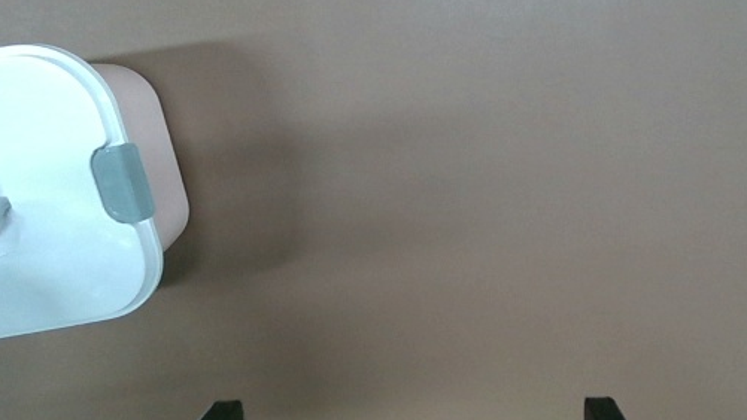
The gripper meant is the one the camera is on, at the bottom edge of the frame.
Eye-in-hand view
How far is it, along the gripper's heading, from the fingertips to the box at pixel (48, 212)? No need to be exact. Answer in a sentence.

Depth-wise, along the approach, the box at pixel (48, 212) lies in front of the fingers by 31 centimetres.

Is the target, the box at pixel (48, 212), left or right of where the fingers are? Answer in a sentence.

To reach the box at pixel (48, 212), the hand has to go left.

